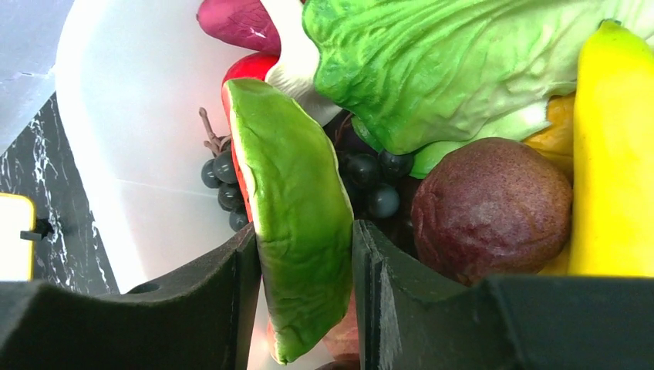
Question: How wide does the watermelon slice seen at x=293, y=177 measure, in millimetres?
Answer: Looks like 42 millimetres.

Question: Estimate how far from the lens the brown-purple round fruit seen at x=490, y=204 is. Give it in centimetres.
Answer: It's 11.2 centimetres away.

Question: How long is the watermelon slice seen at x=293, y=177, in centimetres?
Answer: I make the watermelon slice seen at x=293, y=177 about 10.9 centimetres.

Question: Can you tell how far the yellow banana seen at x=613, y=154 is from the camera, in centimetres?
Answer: 9.7 centimetres.

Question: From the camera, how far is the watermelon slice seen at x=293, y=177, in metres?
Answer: Its depth is about 0.126 metres.

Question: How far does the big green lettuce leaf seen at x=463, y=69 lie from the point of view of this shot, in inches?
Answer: Maybe 5.1 inches.

